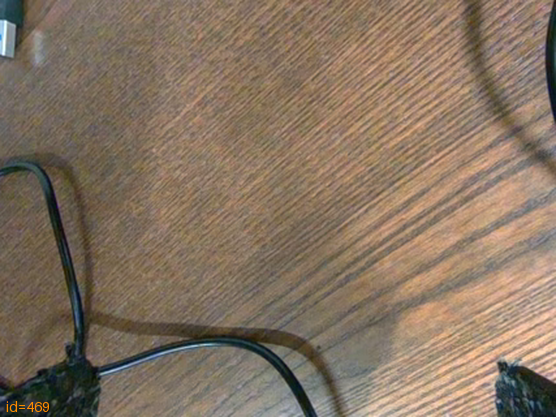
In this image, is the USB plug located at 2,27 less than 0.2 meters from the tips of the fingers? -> Yes
